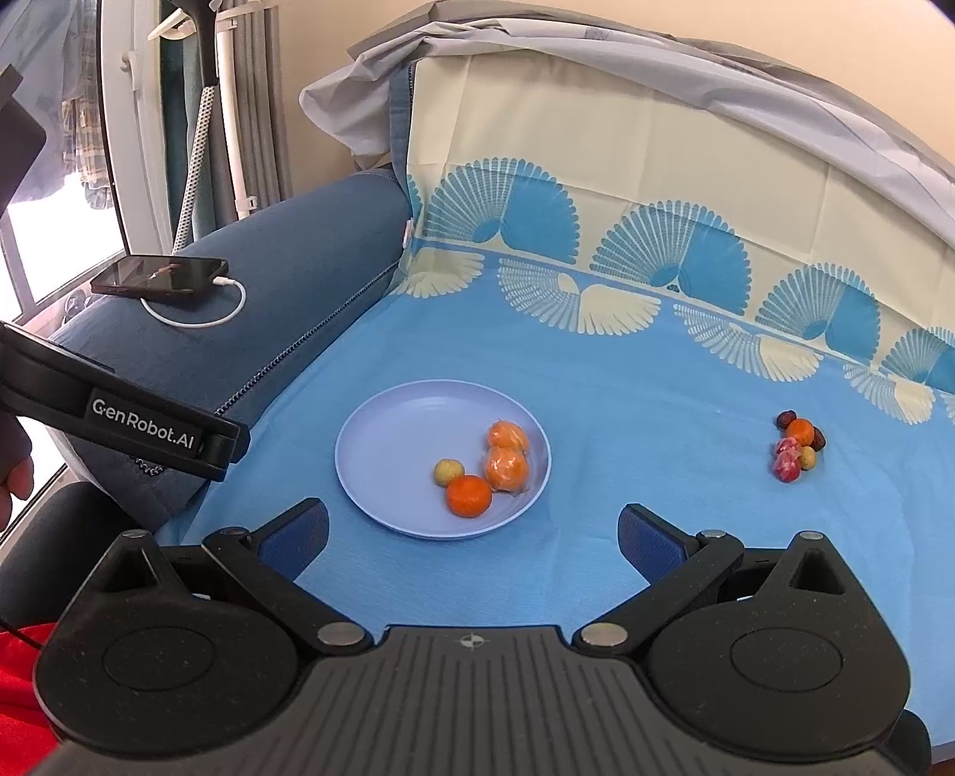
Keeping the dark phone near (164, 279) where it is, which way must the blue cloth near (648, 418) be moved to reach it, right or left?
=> left
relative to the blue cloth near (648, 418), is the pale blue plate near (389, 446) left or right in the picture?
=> left
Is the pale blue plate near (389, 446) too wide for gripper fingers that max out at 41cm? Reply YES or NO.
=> NO
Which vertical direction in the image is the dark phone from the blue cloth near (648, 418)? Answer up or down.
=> up
